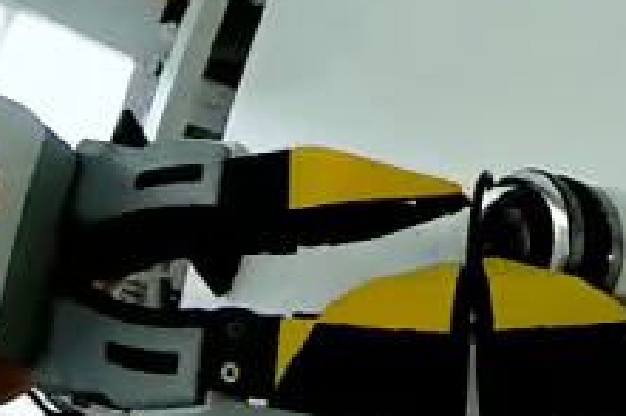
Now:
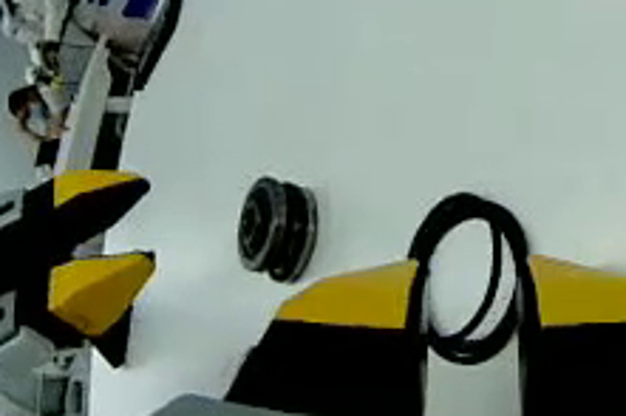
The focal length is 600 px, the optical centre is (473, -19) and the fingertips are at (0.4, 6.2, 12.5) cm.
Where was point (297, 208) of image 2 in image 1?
[591, 210]
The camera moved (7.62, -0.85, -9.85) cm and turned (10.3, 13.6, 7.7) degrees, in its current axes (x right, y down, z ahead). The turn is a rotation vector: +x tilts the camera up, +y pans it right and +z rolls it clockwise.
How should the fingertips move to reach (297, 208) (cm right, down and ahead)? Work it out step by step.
In image 1: (591, 210)
Lens distortion: too large to triangulate
Depth ≈ 21.8 cm
Right of the camera ≈ -6.9 cm
Down from the camera ≈ 9.0 cm
Offset = (right, down, depth) - fingertips = (-6.9, 9.0, 21.8) - (0.4, 6.2, 12.5) = (-7.3, 2.8, 9.3) cm
If I closed now, would that point be between the fingertips? no
